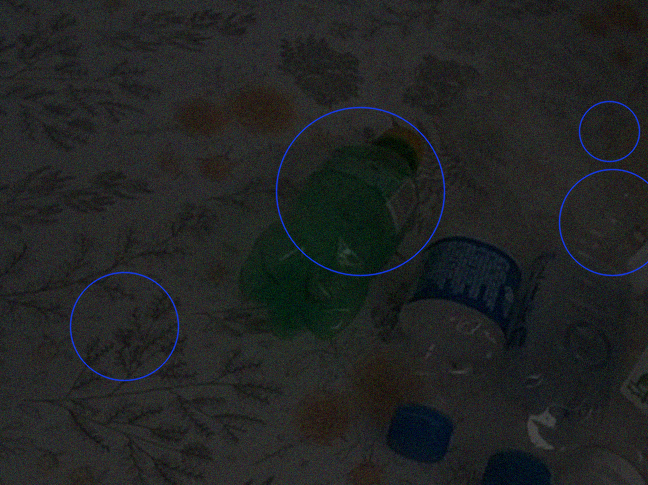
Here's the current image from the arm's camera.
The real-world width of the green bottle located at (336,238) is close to 0.06 metres.
